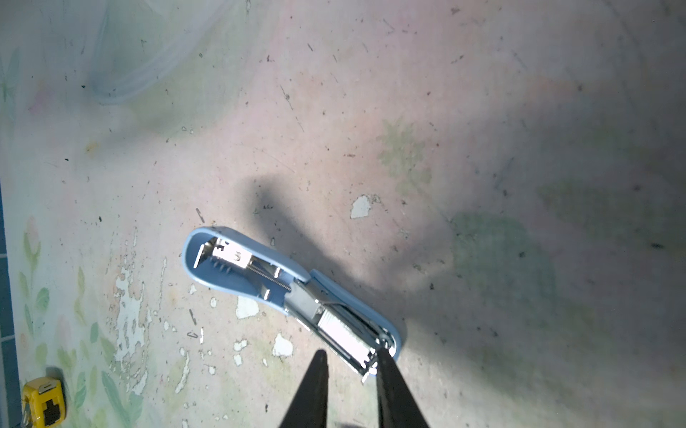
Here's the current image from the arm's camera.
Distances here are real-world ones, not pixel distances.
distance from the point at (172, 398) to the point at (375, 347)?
Roughly 20.3 cm
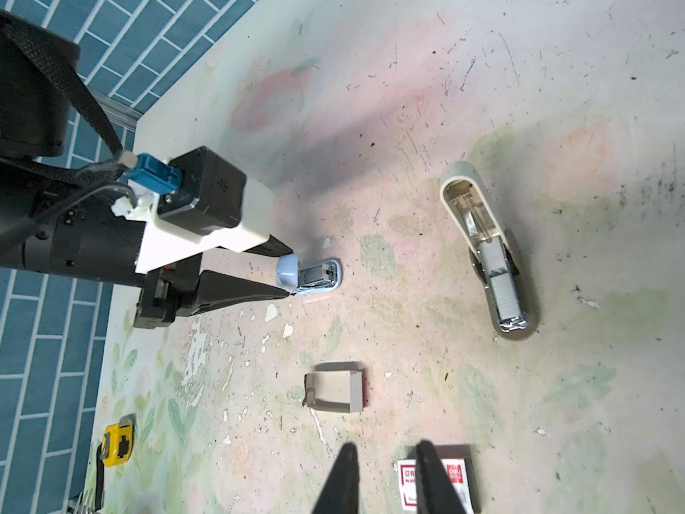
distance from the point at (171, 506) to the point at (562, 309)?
Roughly 49.3 cm
